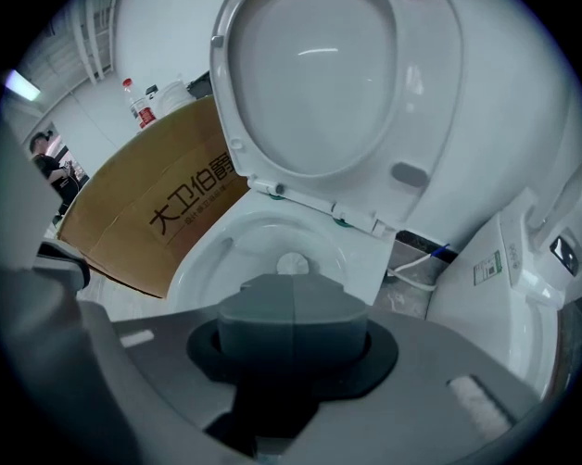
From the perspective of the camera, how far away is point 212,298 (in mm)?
301

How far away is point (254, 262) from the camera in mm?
379

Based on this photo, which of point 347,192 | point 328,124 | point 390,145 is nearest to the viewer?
point 390,145

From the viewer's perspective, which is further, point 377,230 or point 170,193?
point 170,193

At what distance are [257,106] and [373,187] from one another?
218 millimetres

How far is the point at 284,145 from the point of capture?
20.8 centimetres

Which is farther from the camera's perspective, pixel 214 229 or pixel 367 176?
pixel 214 229

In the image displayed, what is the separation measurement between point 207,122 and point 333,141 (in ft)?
1.36

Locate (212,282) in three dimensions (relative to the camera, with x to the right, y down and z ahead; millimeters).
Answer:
(-193, 125, 311)

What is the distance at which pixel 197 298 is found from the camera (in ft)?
0.89

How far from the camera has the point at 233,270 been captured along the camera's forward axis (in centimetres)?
34.8

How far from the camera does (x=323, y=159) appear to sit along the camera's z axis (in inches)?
7.27

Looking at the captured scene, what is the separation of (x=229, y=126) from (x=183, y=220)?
13.20 inches

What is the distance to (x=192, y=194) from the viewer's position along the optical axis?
390 mm

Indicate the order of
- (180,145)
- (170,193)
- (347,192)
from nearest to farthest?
(347,192) < (180,145) < (170,193)

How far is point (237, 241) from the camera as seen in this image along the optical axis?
350 millimetres

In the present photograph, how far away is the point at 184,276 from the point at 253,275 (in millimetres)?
176

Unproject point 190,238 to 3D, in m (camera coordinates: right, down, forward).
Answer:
(-0.356, 0.023, 0.436)

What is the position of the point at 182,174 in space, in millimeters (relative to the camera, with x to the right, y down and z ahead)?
(-326, -171, 339)

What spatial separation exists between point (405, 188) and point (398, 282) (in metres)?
0.55

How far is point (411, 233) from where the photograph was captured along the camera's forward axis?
1.682 feet

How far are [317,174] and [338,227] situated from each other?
105mm
